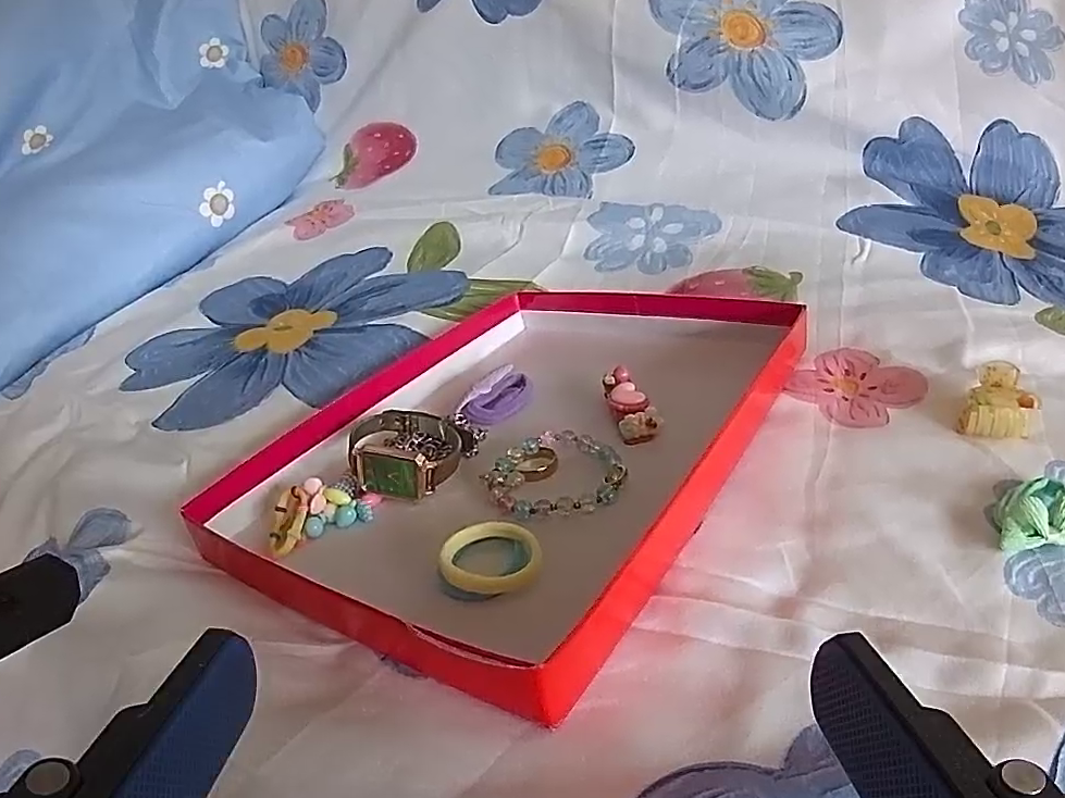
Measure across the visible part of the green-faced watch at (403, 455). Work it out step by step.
True span ~ 6.2 cm
Edges: (347, 455), (470, 455)
Span in pixels = 470 - 347 = 123 px
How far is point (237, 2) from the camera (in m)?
0.75
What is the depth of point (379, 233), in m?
0.64
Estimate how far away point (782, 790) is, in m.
0.14
